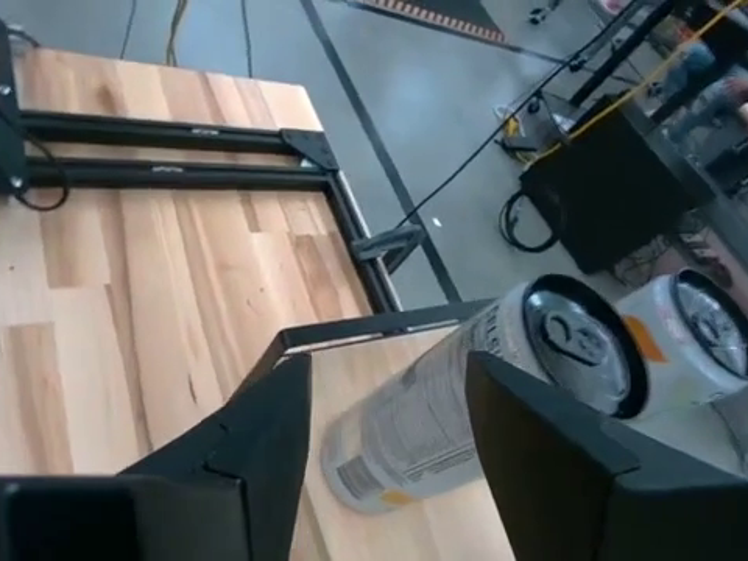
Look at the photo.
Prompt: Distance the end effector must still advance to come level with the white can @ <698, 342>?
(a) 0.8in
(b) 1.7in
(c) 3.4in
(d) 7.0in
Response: c

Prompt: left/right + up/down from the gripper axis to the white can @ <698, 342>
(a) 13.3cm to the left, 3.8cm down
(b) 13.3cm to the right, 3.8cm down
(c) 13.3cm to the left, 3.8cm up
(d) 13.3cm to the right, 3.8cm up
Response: b

